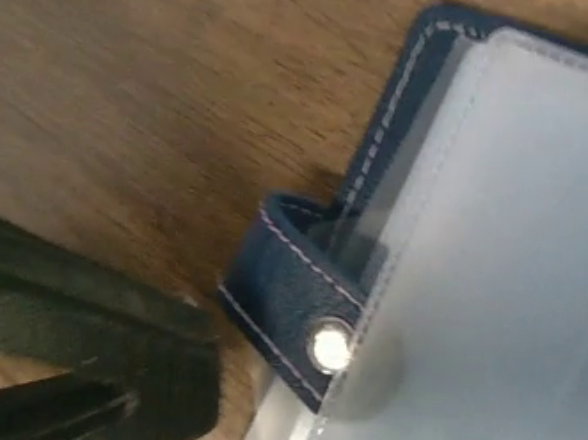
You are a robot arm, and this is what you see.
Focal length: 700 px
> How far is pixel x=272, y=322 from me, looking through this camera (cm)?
Roughly 11.9 cm.
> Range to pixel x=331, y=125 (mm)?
135 mm, roughly.
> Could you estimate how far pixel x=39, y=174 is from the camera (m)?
The depth is 0.173 m.
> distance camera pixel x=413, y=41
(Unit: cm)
Depth: 12.7 cm.
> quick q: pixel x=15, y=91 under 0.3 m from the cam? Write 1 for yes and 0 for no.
1
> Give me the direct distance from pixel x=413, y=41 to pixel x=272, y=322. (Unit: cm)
Somewhere around 5.6 cm.
